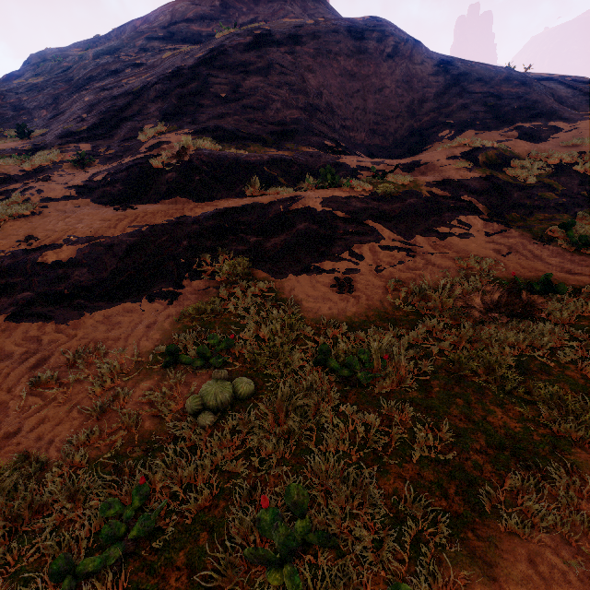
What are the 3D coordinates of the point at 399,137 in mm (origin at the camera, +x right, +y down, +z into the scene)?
(5013, -7530, 14133)

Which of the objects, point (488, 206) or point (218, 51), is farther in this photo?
point (218, 51)

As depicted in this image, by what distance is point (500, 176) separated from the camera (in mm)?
8484

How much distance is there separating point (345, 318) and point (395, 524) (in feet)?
8.81

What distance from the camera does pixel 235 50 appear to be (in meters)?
13.2

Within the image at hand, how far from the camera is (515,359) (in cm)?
320

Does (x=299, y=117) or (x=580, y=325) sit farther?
(x=299, y=117)

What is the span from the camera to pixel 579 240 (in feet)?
19.3

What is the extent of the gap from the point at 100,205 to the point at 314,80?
11.1m

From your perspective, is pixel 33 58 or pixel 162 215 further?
pixel 33 58

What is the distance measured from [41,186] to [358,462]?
10.6 metres

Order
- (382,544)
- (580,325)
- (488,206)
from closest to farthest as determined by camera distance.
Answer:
1. (382,544)
2. (580,325)
3. (488,206)

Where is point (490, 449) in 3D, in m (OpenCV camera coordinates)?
(1.50, 1.18, 2.26)

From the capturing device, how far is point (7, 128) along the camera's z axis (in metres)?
15.9

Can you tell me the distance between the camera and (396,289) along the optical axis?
495 centimetres

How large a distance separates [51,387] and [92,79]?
866 inches

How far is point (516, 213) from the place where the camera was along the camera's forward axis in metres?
7.35

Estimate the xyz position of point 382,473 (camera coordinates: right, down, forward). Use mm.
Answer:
(635, 1300, 2150)

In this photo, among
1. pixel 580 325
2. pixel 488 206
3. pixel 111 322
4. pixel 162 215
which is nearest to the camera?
pixel 580 325

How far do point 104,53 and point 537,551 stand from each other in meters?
31.2

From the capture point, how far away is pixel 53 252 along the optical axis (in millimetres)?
5633

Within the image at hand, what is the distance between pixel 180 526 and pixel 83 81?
2470 cm

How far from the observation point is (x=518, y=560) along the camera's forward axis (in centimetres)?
160
